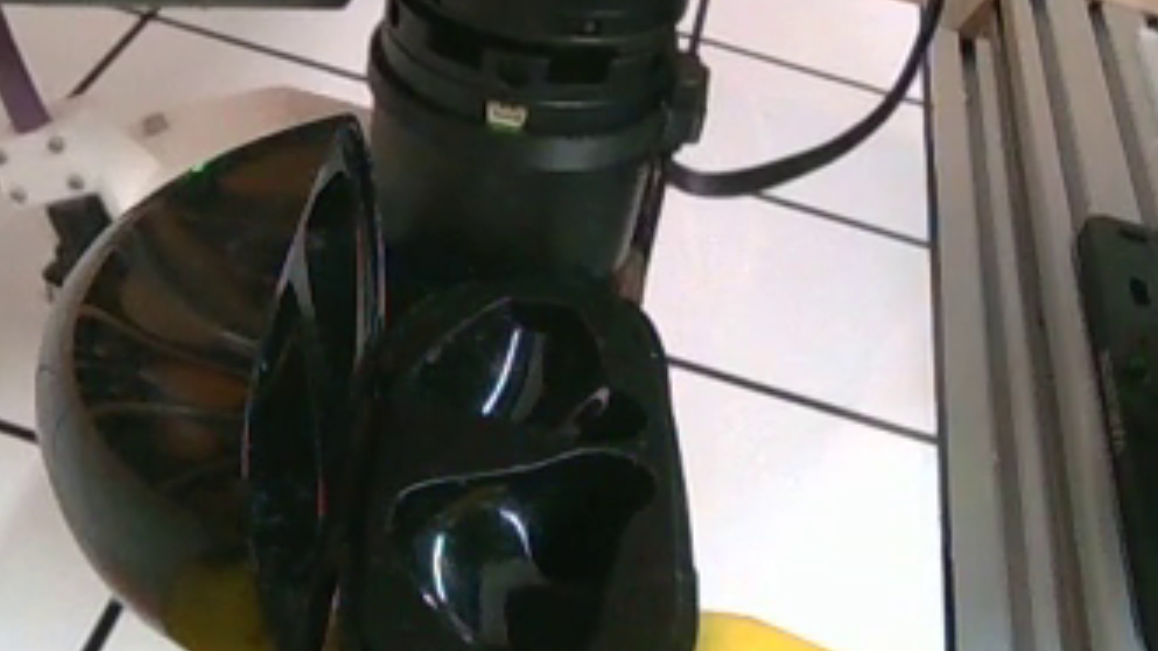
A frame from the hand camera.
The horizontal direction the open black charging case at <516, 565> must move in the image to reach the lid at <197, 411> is left.
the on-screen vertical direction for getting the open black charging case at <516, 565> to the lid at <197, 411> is up
